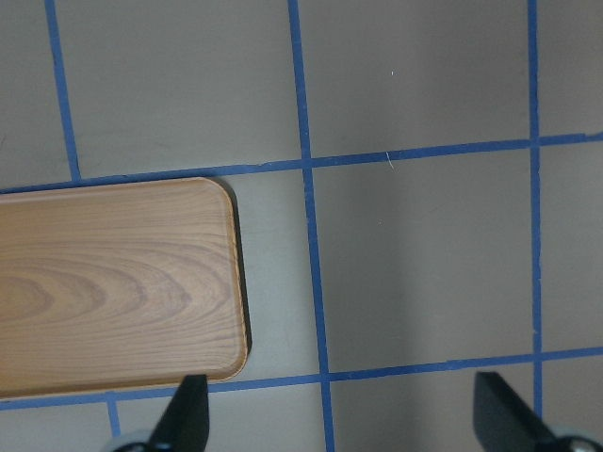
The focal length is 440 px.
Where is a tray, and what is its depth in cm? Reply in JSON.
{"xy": [113, 282], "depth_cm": 47.3}
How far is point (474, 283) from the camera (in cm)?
48.1
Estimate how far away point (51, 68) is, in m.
0.45
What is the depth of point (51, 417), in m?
0.49
